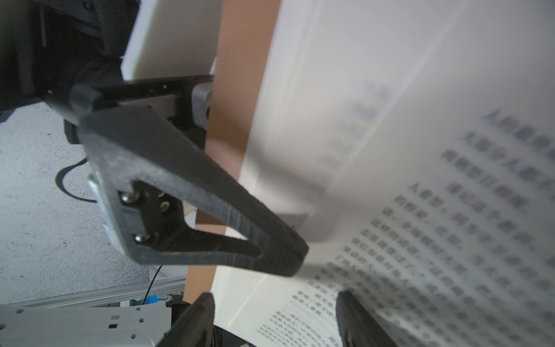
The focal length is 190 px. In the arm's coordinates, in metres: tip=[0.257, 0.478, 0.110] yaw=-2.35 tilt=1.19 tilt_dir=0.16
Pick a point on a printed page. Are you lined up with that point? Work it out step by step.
Printed page: at (426, 228)
Spot straight below the gripper: (292, 287)
Gap right in the image: about 0.054 m
Gap up in the image: about 0.032 m
Image right, in the arm's axes = (cos(yaw), sin(yaw)) = (cos(-2.35), sin(-2.35)) = (-0.703, -0.711)
Image up, in the arm's axes = (-sin(yaw), cos(yaw)) = (0.711, -0.703)
Move = gap right * image right + gap up * image up = 0.054 * (-0.703, -0.711) + 0.032 * (0.711, -0.703) = (-0.015, -0.061) m
New position = tip + move = (0.257, 0.478) + (-0.015, -0.061) = (0.242, 0.417) m
Distance to move = sqrt((-0.015)^2 + (-0.061)^2) = 0.063 m
Lined up (within 0.02 m)? 0.063 >= 0.02, so no
